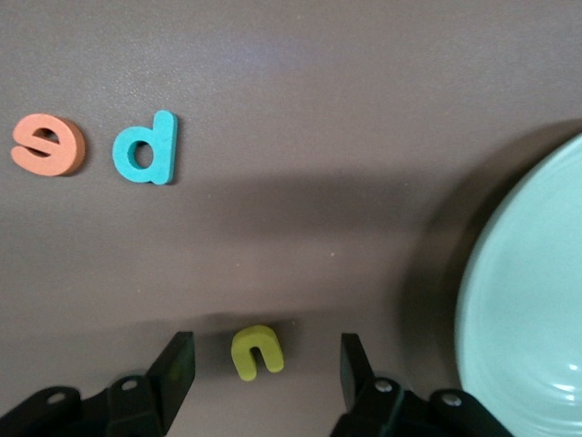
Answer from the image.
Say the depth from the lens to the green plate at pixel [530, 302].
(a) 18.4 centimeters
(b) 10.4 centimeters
a

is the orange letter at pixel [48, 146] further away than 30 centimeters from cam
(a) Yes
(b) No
b

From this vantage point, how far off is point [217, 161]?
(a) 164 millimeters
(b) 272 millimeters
a

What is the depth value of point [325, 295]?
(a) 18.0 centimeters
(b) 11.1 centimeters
a

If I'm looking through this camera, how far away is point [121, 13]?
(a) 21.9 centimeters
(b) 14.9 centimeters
b

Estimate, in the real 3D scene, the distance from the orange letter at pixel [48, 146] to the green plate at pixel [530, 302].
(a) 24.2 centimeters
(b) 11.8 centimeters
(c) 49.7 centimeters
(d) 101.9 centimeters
a

